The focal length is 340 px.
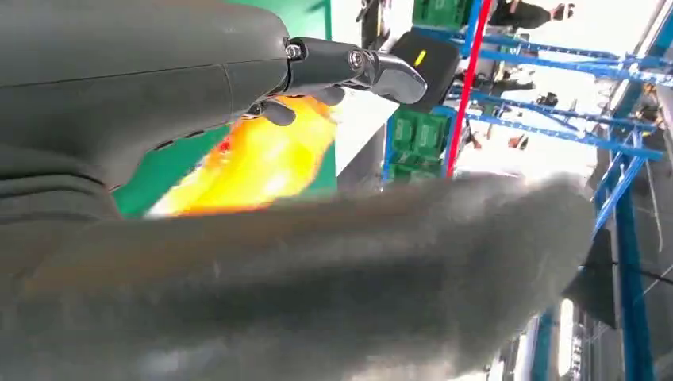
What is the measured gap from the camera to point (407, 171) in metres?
2.81

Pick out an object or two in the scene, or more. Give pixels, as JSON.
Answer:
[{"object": "blurred orange bottle", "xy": [254, 163]}]
